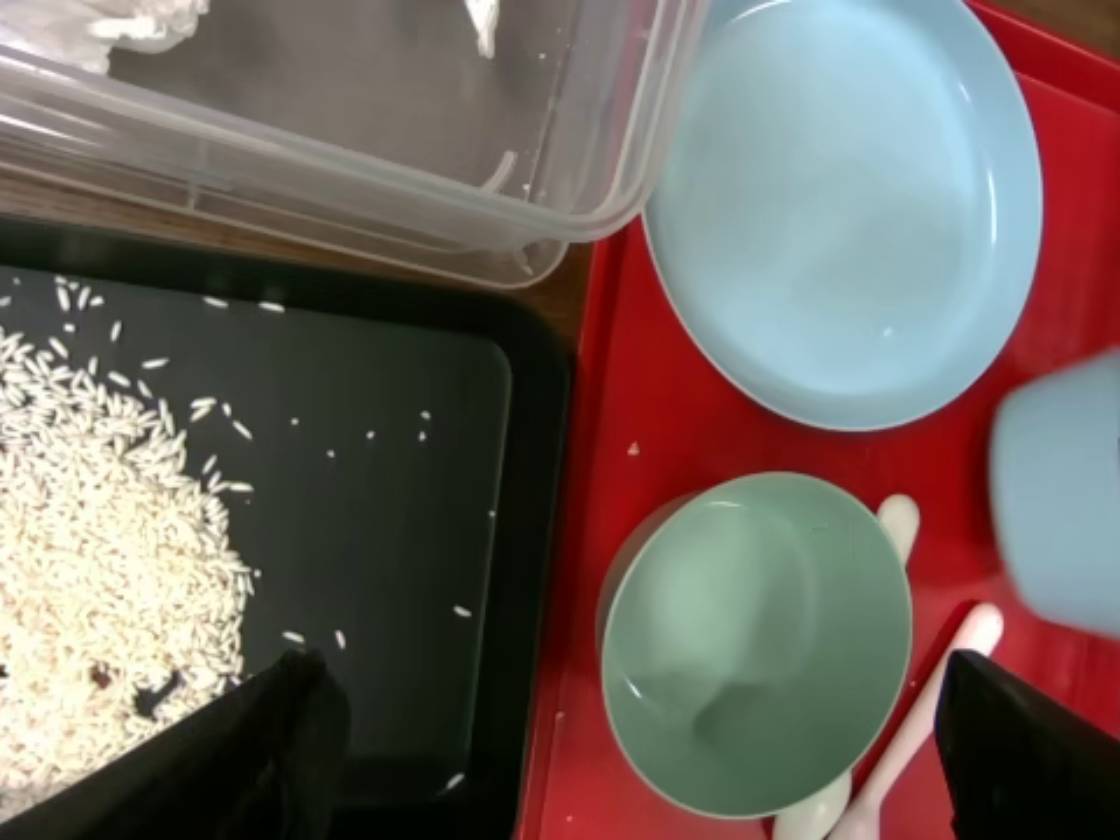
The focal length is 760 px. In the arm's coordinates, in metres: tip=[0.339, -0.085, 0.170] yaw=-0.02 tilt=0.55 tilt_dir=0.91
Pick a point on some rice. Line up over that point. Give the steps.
Rice: at (73, 582)
Spot straight below the gripper: (462, 504)
Gap right in the image ≈ -0.115 m
Gap up in the image ≈ -0.019 m
Image right, in the arm's axes = (cos(yaw), sin(yaw)) = (cos(-0.02), sin(-0.02)) = (1.000, -0.020)
Image up, in the arm's axes = (-sin(yaw), cos(yaw)) = (0.020, 1.000)
Move = gap right × image right + gap up × image up = -0.115 × (1.000, -0.020) + (-0.019) × (0.020, 1.000) = (-0.115, -0.017) m
Goal = tip + move = (0.339, -0.085) + (-0.115, -0.017) = (0.224, -0.102) m
Length of the move = √((-0.115)² + (-0.017)²) = 0.116 m
Lined up already (within 0.02 m)? 0.116 ≥ 0.02, so no
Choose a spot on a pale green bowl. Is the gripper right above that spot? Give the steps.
Pale green bowl: at (759, 593)
Spot straight below the gripper: (462, 504)
Gap right in the image ≈ 0.117 m
Gap up in the image ≈ -0.041 m
Image right, in the arm's axes = (cos(yaw), sin(yaw)) = (cos(-0.02), sin(-0.02)) = (1.000, -0.020)
Image up, in the arm's axes = (-sin(yaw), cos(yaw)) = (0.020, 1.000)
Move = gap right × image right + gap up × image up = 0.117 × (1.000, -0.020) + (-0.041) × (0.020, 1.000) = (0.116, -0.043) m
Goal = tip + move = (0.339, -0.085) + (0.116, -0.043) = (0.455, -0.128) m
Length of the move = √(0.116² + (-0.043)²) = 0.124 m
Lined up (within 0.02 m)? 0.124 ≥ 0.02, so no
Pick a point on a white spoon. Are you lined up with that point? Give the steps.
White spoon: at (981, 628)
Spot straight below the gripper: (462, 504)
Gap right in the image ≈ 0.228 m
Gap up in the image ≈ -0.065 m
Image right, in the arm's axes = (cos(yaw), sin(yaw)) = (cos(-0.02), sin(-0.02)) = (1.000, -0.020)
Image up, in the arm's axes = (-sin(yaw), cos(yaw)) = (0.020, 1.000)
Move = gap right × image right + gap up × image up = 0.228 × (1.000, -0.020) + (-0.065) × (0.020, 1.000) = (0.227, -0.070) m
Goal = tip + move = (0.339, -0.085) + (0.227, -0.070) = (0.566, -0.155) m
Length of the move = √(0.227² + (-0.070)²) = 0.238 m
Lined up (within 0.02 m)? 0.238 ≥ 0.02, so no
